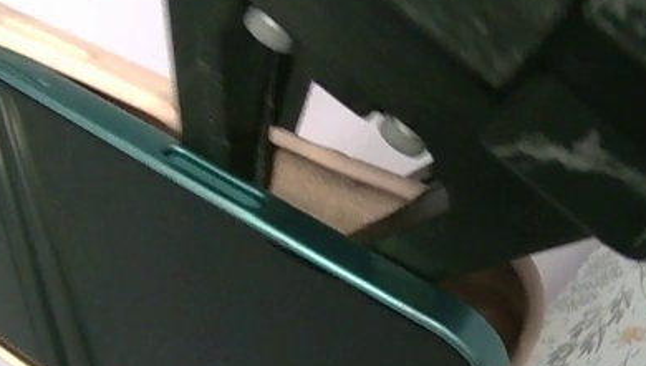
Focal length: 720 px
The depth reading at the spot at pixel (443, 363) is 3.9 inches.
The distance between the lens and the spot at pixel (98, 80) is 4.7 inches.
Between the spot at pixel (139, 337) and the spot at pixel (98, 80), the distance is 1.8 inches.
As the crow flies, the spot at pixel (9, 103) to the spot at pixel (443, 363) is 3.2 inches.
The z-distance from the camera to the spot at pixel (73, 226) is 4.9 inches.
